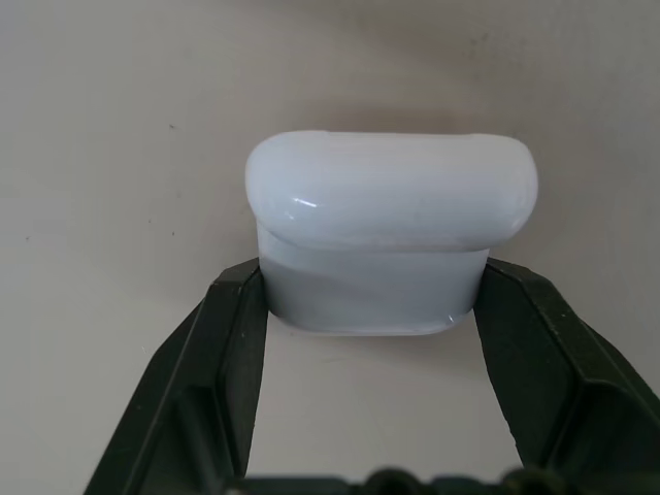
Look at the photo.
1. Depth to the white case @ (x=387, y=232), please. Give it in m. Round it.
0.07 m
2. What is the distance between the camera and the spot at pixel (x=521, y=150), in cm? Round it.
7 cm
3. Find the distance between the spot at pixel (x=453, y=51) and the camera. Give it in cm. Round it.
8 cm
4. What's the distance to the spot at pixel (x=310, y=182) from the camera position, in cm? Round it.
7 cm
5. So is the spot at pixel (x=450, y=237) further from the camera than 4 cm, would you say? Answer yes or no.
yes
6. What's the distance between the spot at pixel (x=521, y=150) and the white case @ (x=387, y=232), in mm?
29 mm
